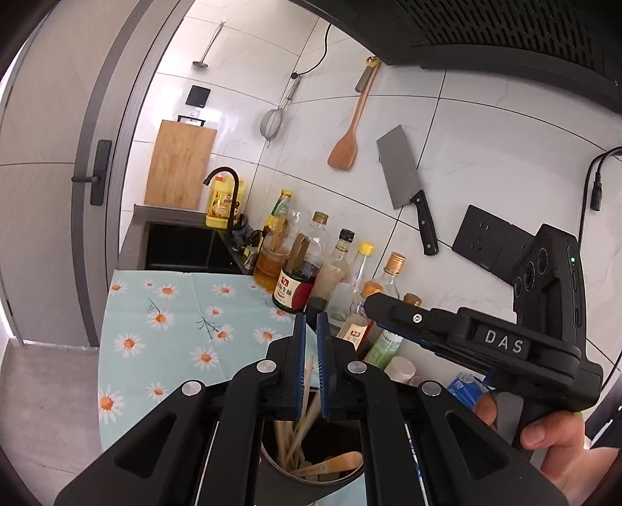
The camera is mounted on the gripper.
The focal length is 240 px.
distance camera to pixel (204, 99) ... 759 mm
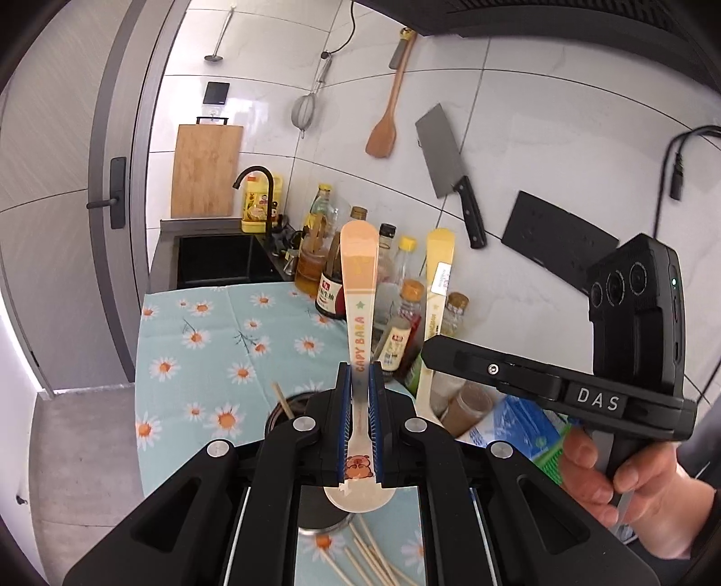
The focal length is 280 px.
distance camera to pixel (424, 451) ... 69 mm
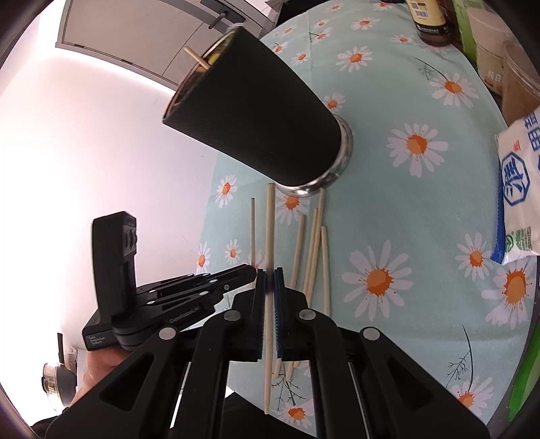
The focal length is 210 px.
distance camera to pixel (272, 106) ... 137 mm
